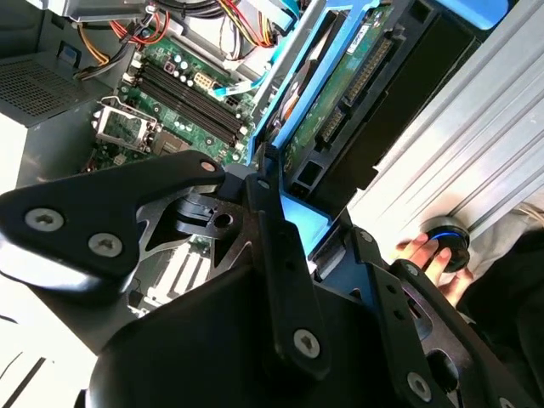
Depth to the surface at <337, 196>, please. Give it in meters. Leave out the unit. 0.131
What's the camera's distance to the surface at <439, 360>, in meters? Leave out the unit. 0.097
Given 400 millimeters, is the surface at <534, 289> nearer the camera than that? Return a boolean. false
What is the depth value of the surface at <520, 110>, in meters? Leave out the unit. 0.394
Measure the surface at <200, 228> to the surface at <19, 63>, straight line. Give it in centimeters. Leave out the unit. 37.9
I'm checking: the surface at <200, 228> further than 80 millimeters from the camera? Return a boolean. true
